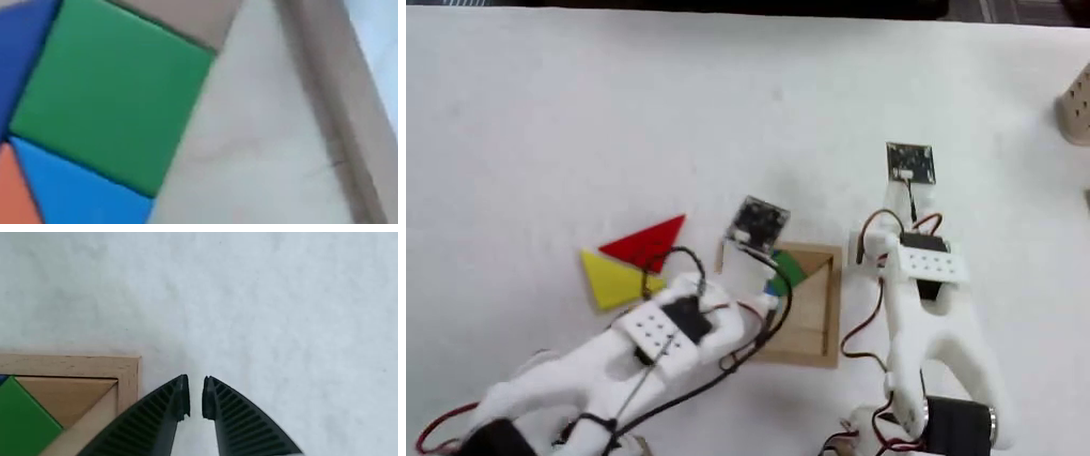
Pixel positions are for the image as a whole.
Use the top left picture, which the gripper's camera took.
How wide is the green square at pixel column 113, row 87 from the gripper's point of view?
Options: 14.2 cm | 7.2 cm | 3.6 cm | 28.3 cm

3.6 cm

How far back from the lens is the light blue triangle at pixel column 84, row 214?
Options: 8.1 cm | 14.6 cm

14.6 cm

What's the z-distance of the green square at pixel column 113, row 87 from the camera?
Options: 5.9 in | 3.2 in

5.9 in

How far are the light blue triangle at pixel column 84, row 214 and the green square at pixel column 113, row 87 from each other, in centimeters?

2.9 cm

